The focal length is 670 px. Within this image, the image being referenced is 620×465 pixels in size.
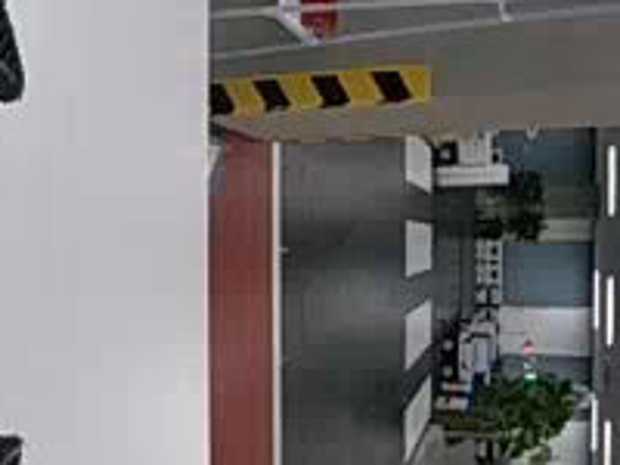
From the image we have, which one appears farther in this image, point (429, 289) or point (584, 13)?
point (429, 289)

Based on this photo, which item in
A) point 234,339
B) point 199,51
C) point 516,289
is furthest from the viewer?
point 516,289

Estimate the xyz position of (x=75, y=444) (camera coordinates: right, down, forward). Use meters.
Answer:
(-0.137, 0.124, 0.381)

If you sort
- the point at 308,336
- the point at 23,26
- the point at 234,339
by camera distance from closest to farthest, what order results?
the point at 23,26
the point at 234,339
the point at 308,336

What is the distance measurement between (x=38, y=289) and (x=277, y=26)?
183.2cm

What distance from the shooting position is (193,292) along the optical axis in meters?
0.518

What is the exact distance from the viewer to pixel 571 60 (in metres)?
1.859

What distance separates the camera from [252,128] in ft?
8.303

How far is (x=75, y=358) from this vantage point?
383 millimetres

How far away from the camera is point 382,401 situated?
18.024 ft

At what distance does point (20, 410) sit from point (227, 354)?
2378mm

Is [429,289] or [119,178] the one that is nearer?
[119,178]

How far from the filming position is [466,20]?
1.907 metres

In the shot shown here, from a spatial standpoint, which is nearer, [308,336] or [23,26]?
[23,26]

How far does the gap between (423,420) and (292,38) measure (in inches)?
249.11

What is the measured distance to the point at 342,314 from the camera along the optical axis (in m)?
4.336

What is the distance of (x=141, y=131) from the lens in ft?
1.485

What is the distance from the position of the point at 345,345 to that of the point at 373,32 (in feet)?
9.264

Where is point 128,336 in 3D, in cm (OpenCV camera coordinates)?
(-11.9, 6.9, 43.6)

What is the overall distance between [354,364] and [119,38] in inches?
170.54

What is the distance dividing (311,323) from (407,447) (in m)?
3.479

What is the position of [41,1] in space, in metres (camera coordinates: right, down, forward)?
(-0.145, -0.125, 0.363)

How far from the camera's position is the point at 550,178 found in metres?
10.412
